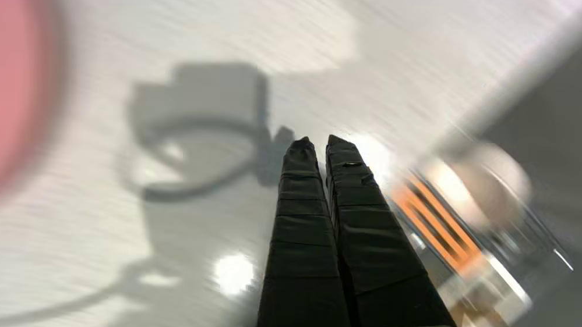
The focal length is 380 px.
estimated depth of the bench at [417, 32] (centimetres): 23
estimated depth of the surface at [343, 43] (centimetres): 23
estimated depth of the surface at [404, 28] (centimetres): 23
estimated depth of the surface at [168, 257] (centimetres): 24
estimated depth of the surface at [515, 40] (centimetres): 23
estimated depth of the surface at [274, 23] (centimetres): 23
